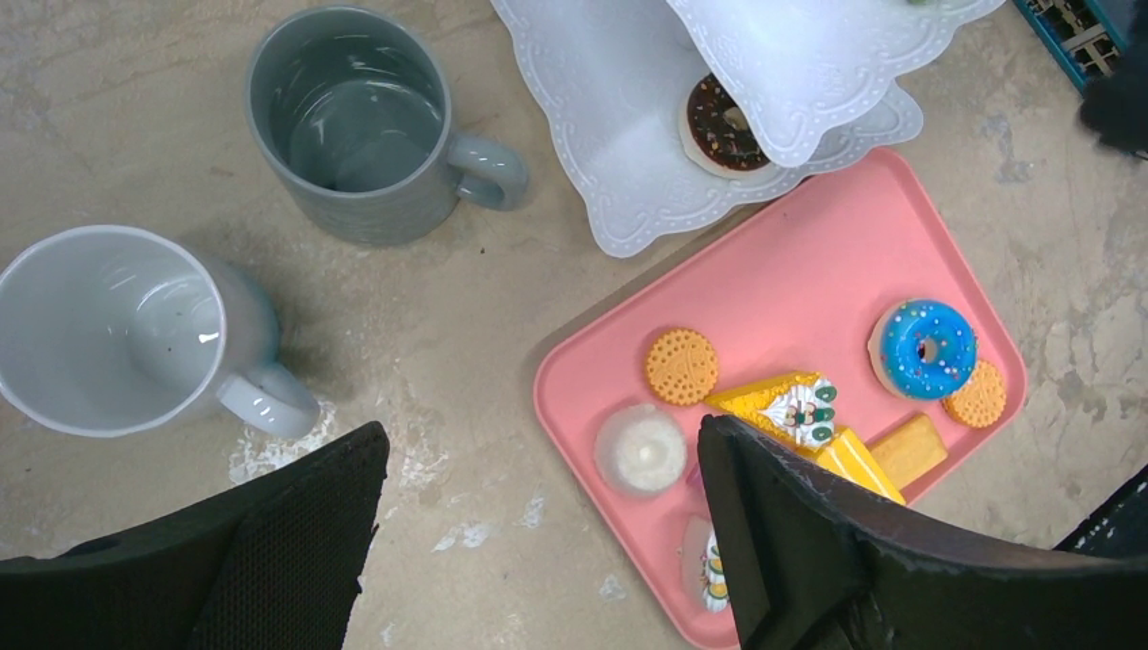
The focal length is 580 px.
If a robot asked for the leftmost of the grey mug at (377, 168) and the white mug at (141, 325) picked the grey mug at (377, 168), did it make a mistake?
Yes.
Would light from a torch held at the white mug at (141, 325) have to travel left or right across the picture to reach the grey mug at (377, 168)?
Right.
Printed on a clear overhead transparency and flipped over, which side of the blue donut at (926, 335) would the chocolate donut at (715, 127) show up on, left or right?
Right.
Tap the chocolate donut at (715, 127) on its left side, camera view. Does the chocolate donut at (715, 127) end up farther or closer, relative to the blue donut at (926, 335)?
Closer.
